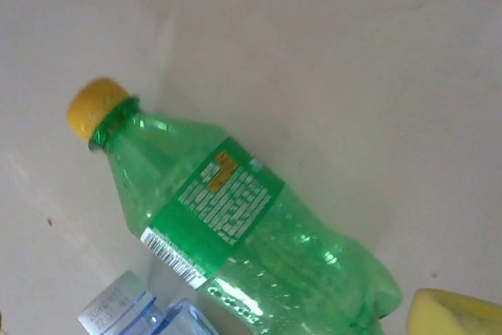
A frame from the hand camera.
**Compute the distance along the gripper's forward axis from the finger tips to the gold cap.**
About 10.3 cm, forward only.

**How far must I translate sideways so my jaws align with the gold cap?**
Around 4.3 cm to the left.

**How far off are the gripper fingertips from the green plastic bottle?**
approx 6.2 cm

